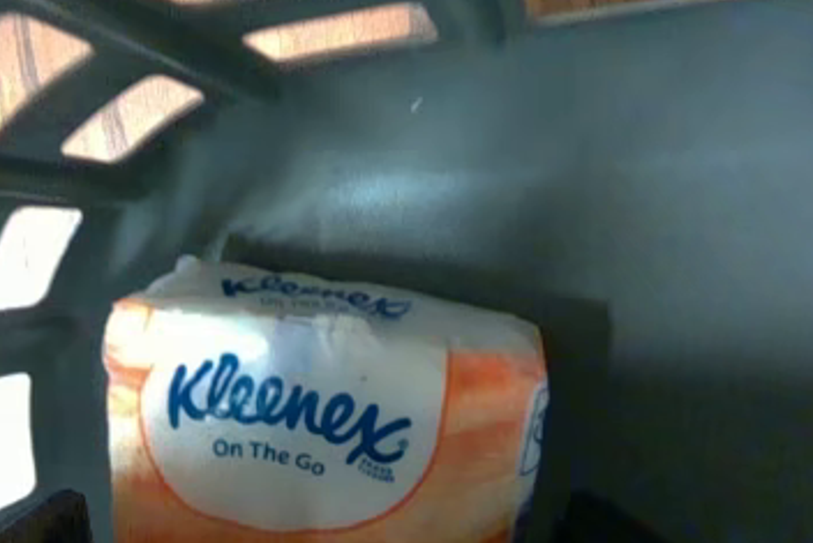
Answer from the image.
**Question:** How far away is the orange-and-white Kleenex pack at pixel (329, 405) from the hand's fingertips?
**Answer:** It's 0.022 meters.

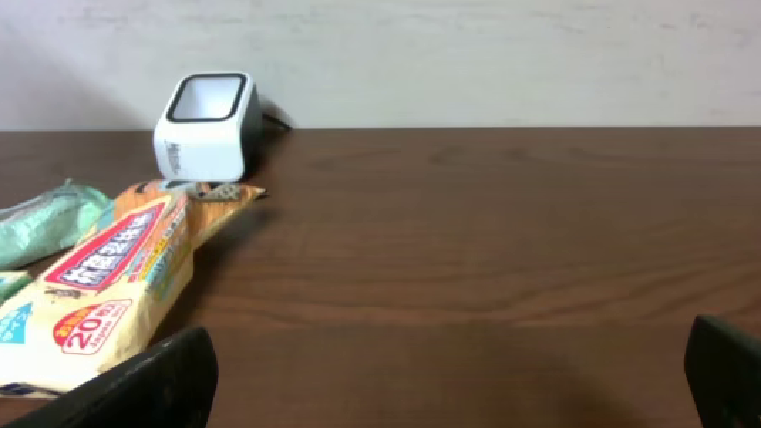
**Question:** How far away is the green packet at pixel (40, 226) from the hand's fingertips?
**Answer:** It's 0.427 meters.

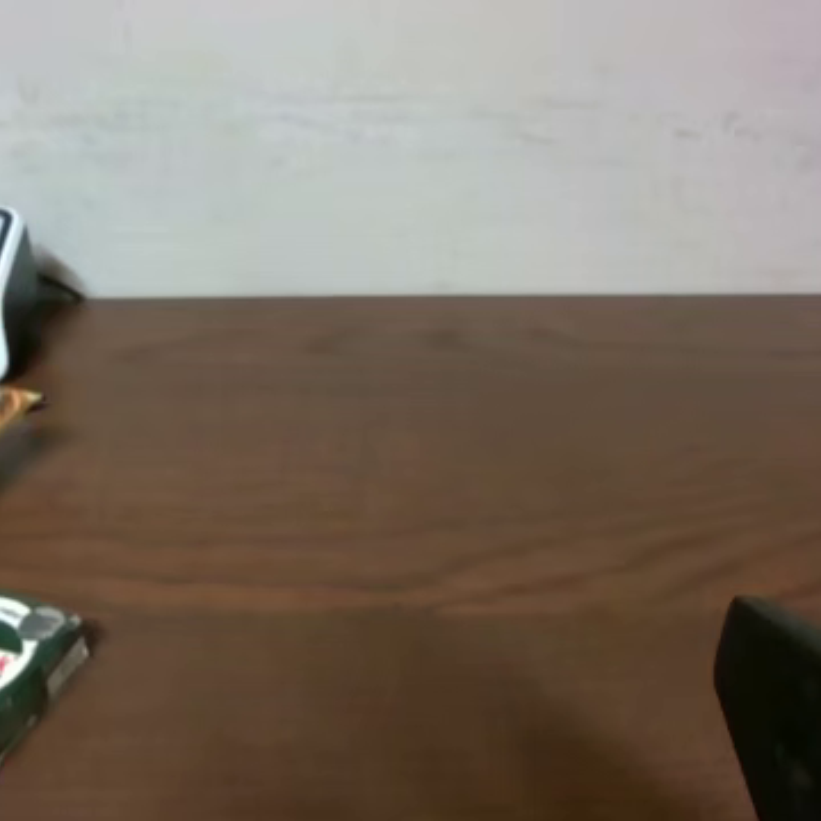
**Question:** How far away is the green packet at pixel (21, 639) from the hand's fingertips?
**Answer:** It's 0.220 meters.

